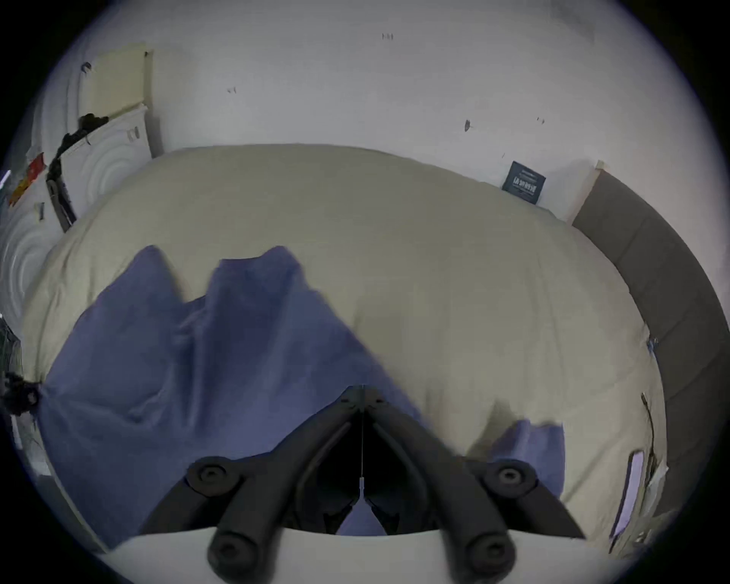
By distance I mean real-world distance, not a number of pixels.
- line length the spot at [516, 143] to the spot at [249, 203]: 89.4 centimetres
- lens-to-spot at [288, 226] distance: 27.7 centimetres
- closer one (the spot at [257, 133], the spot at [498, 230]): the spot at [498, 230]
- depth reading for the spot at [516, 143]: 54.8 centimetres
